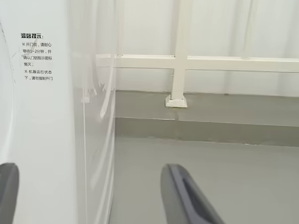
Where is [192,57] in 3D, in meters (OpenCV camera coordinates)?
(0.140, -0.189, 1.345)

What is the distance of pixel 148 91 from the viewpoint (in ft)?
4.785

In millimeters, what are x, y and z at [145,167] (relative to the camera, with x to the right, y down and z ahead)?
(-16, 168, 1103)

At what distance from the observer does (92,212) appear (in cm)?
52.7

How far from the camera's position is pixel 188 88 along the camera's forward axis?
148.7 cm

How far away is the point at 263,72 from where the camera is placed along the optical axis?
4.865ft

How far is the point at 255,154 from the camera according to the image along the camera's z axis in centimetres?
121.9

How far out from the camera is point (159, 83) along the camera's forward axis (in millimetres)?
1438

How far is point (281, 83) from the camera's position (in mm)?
1500

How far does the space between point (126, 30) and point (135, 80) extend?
0.194 m

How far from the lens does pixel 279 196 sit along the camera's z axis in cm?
101.2

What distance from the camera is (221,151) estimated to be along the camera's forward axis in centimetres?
122.4

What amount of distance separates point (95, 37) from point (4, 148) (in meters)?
0.191

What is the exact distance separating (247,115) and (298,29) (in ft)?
1.105

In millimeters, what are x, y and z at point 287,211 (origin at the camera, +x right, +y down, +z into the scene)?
(335, 250, 954)

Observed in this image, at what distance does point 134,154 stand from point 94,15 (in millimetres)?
754
